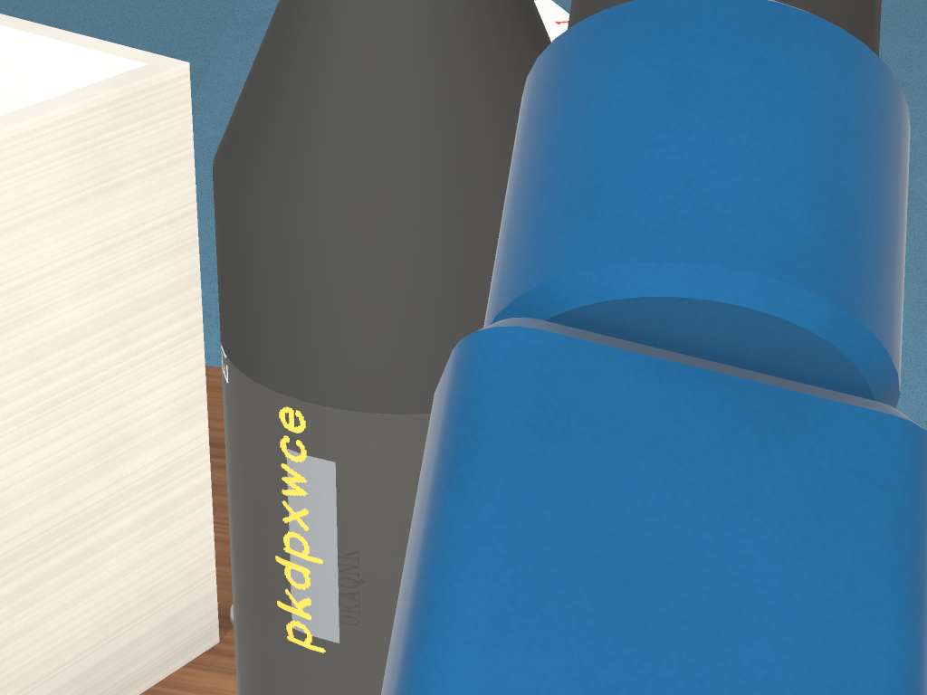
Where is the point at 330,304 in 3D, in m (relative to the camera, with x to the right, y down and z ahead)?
(-0.024, -0.008, 0.384)

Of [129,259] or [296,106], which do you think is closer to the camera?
[296,106]

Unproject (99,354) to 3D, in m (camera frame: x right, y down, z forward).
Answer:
(-0.090, 0.002, 0.518)

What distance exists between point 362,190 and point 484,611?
15.3 cm

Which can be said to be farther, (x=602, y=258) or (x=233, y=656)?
(x=233, y=656)

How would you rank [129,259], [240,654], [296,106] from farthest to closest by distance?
[129,259]
[240,654]
[296,106]

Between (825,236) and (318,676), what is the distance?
0.196 m

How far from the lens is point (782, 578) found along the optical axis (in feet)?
0.805

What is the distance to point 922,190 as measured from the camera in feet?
8.756

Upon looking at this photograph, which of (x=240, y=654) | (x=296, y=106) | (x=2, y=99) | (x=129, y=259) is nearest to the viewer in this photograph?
(x=296, y=106)

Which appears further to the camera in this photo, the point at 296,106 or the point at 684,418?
the point at 296,106

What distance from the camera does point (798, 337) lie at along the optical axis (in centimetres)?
25.6

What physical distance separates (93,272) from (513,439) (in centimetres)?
28.0

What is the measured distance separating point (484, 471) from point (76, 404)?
0.288 metres

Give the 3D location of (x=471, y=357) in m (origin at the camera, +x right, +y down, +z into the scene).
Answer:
(0.001, 0.001, 0.256)

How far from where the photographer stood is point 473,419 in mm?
250

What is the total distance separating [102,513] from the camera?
535 mm

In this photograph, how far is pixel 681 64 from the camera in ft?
0.881

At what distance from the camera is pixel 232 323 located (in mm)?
406

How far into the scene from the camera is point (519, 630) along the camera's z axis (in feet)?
0.770

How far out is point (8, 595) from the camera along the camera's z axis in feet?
1.687

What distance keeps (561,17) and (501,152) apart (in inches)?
7.07

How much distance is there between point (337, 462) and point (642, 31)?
0.482 feet
